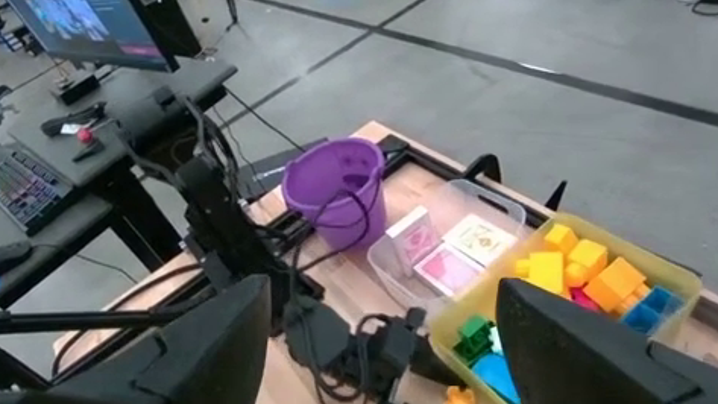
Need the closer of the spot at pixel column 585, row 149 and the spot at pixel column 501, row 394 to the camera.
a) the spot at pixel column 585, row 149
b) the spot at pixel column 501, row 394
b) the spot at pixel column 501, row 394

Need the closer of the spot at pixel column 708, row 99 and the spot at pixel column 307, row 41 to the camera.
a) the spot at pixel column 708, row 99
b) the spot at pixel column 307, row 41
a) the spot at pixel column 708, row 99

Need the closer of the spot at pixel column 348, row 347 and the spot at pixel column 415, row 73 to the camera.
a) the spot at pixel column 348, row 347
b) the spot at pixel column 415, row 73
a) the spot at pixel column 348, row 347

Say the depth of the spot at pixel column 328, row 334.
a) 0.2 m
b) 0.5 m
b) 0.5 m

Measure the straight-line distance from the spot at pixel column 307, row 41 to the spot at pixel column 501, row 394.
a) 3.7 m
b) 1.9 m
a) 3.7 m

